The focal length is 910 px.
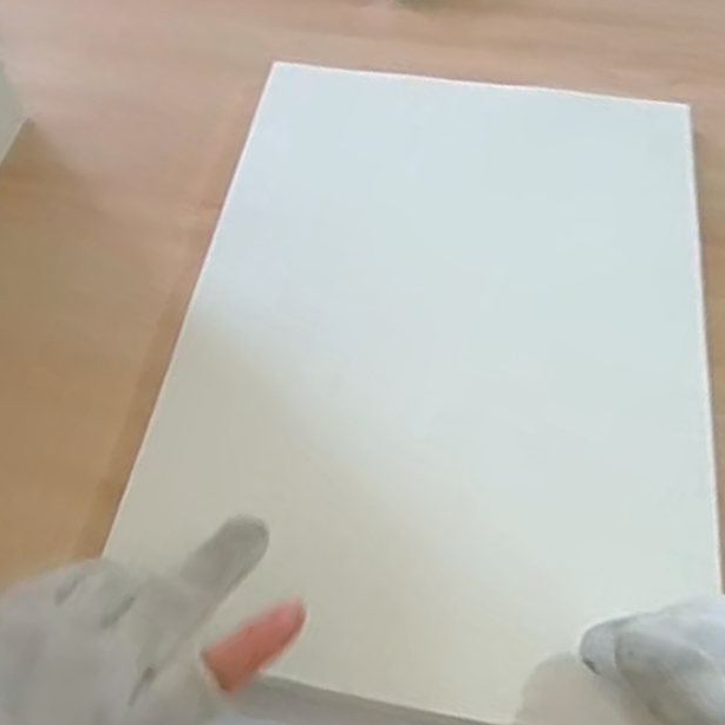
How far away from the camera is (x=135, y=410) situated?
1.519 ft

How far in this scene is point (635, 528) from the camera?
1.410ft

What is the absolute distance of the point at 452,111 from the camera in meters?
0.56

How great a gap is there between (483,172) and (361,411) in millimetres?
167

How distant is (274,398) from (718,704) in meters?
0.24

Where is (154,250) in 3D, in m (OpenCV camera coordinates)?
(-0.120, -0.065, 0.510)

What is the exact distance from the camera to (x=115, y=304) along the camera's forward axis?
0.49m

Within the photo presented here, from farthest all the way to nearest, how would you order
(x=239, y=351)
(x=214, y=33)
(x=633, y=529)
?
(x=214, y=33) > (x=239, y=351) > (x=633, y=529)

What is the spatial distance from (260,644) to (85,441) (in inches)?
7.06

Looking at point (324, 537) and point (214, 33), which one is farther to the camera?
point (214, 33)

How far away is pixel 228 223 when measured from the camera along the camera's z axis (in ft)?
1.65

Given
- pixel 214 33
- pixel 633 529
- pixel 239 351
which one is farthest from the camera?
pixel 214 33

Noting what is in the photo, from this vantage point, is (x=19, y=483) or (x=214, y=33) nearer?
(x=19, y=483)

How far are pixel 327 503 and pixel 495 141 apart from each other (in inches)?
9.71

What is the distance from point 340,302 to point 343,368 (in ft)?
0.13

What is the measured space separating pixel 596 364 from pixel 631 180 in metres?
0.12

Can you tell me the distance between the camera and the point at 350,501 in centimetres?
44.8

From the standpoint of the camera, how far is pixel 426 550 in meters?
0.43

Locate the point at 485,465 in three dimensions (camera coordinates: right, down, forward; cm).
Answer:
(5.9, 4.9, 46.0)

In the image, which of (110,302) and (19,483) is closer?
(19,483)

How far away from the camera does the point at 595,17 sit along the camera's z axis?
2.065ft

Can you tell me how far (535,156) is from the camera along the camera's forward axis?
1.780 feet

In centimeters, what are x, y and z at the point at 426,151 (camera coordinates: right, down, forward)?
(3.8, -12.8, 54.2)
